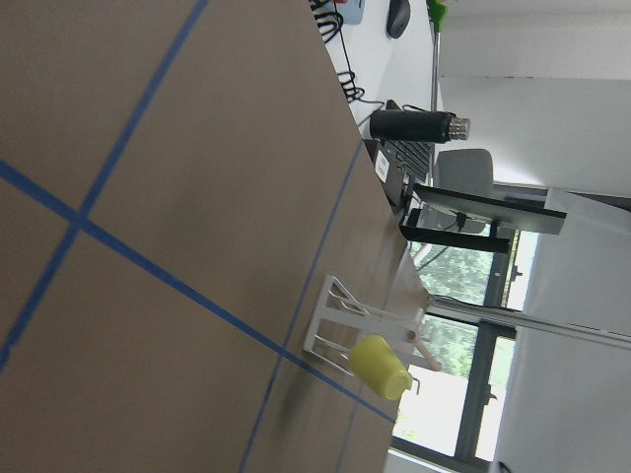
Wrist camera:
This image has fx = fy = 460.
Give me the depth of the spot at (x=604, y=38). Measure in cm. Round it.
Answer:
around 204 centimetres
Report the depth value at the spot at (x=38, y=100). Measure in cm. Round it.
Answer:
around 32 centimetres
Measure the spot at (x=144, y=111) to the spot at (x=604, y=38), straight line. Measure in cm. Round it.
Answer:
around 232 centimetres
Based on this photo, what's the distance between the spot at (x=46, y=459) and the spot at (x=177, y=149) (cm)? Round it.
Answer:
around 29 centimetres
